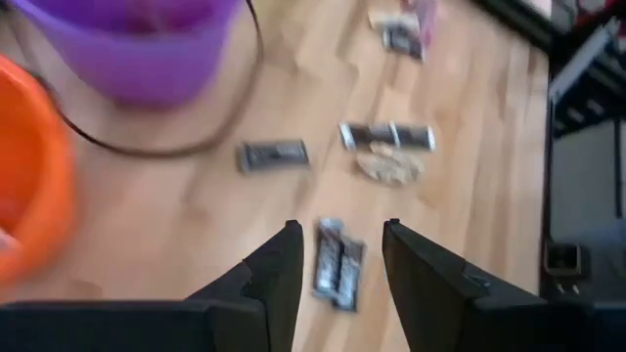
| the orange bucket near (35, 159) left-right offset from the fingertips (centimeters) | left: 24.4 |
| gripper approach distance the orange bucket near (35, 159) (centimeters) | 15.3 |
